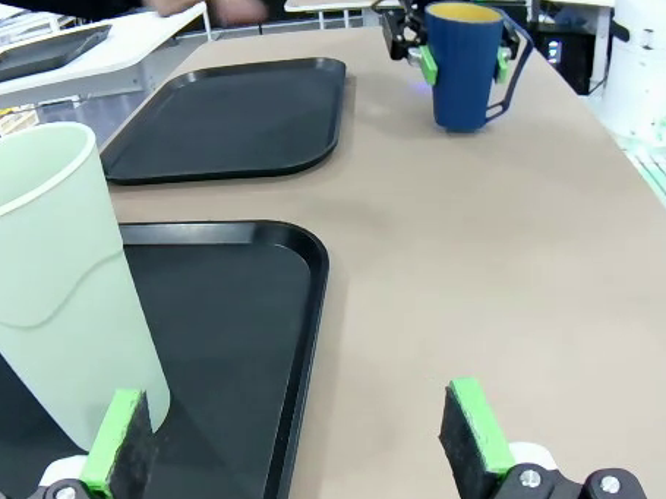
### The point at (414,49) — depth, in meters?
0.51

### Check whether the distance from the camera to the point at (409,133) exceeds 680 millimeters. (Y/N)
N

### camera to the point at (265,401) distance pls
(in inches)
11

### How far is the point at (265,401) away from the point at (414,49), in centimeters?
39

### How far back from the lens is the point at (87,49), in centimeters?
108

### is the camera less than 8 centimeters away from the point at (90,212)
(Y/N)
N

